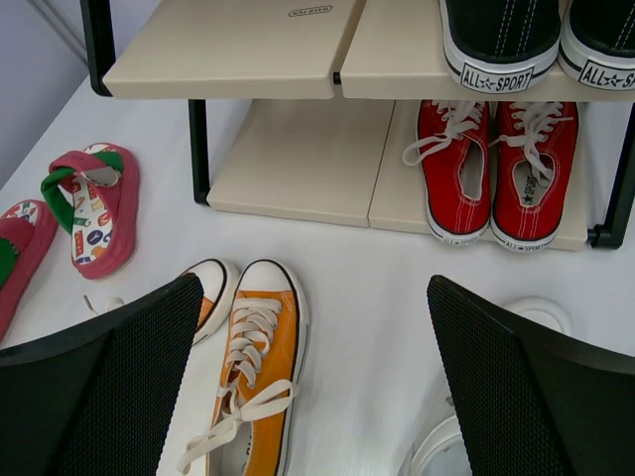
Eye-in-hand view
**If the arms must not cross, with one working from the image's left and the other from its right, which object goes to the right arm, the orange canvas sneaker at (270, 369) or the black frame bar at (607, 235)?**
the black frame bar

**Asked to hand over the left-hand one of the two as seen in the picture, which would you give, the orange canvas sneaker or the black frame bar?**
the orange canvas sneaker

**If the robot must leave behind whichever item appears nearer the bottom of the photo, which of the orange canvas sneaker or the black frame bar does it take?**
the black frame bar

